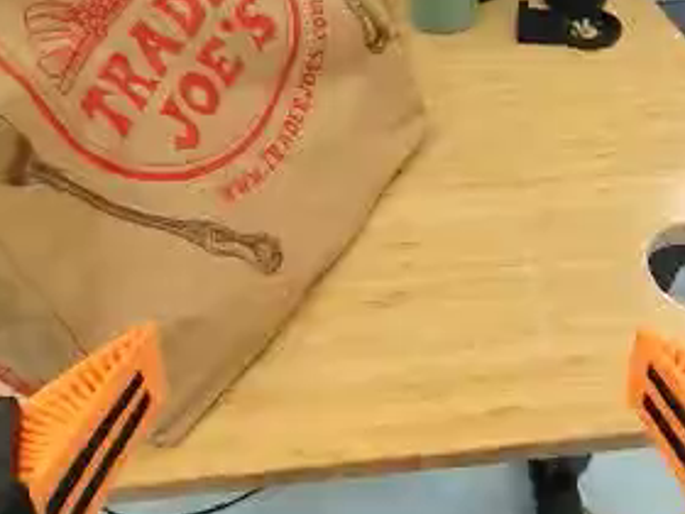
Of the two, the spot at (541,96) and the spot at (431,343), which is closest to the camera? The spot at (431,343)
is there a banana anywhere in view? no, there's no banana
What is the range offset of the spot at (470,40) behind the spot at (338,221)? About 18.9 centimeters
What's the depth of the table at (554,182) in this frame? About 42.9 centimeters
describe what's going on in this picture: a brown paper bag with red printing lies on a light wooden table, with orange gripper fingers reaching in from both sides. a green object and a black item sit near the far edge, and there's a round hole in the tabletop on the right. below the near edge of the table you can see some of the pale floor and a dark cable.
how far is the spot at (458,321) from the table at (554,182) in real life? About 15.0 centimeters
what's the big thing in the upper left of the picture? it's a brown paper trader joe's bag.
